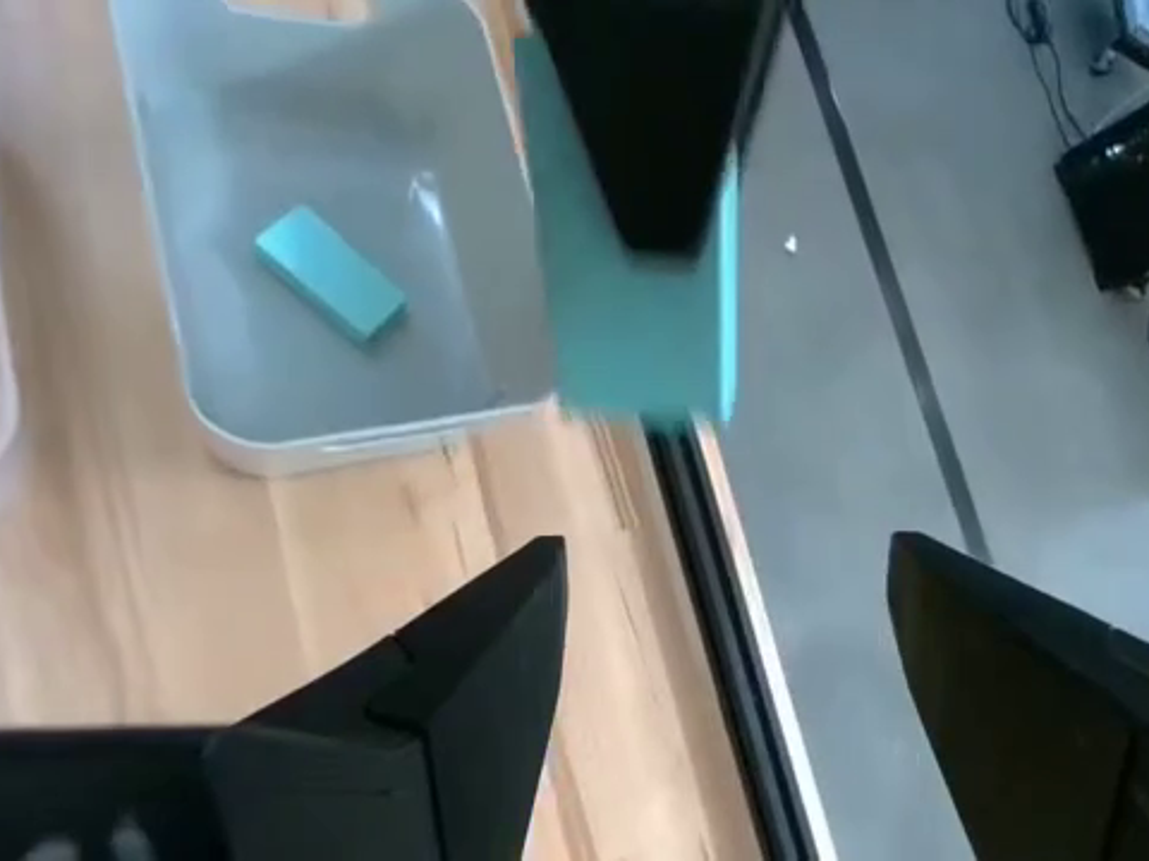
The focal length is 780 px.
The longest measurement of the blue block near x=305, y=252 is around 0.064 m.
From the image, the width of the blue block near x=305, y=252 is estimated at 0.031 m.
